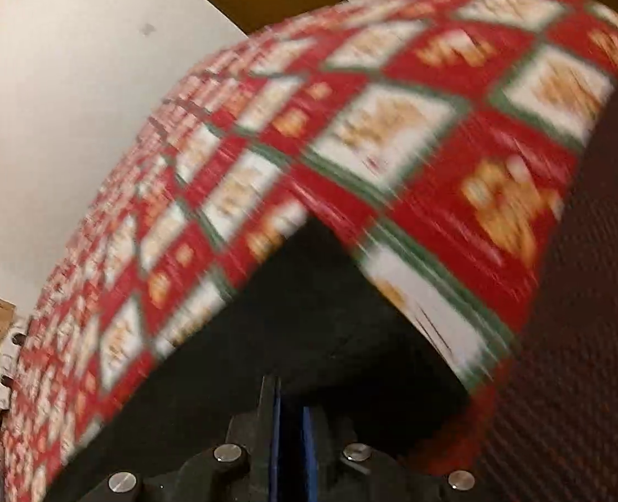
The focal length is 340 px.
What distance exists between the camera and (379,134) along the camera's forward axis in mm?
215

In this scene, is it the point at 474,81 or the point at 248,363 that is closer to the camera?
the point at 248,363

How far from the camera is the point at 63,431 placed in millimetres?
339

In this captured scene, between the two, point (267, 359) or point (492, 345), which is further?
point (267, 359)

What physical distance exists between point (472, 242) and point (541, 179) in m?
0.051

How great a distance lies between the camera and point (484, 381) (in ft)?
0.373

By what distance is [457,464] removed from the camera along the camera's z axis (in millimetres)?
105

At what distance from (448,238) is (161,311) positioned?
0.239 meters

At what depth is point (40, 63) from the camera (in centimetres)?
147.4

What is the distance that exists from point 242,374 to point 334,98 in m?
0.228

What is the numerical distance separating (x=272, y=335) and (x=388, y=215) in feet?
0.289

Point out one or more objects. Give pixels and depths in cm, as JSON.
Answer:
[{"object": "pants", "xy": [299, 304], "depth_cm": 17.1}]

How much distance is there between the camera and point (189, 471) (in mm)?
62

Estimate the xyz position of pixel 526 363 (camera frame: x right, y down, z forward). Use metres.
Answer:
(0.083, 0.039, 0.104)

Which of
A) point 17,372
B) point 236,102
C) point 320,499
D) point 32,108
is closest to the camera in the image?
point 320,499

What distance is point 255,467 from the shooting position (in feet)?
0.224

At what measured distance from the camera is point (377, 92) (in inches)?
9.33

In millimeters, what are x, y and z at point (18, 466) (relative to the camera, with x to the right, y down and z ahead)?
(-670, 471, 442)
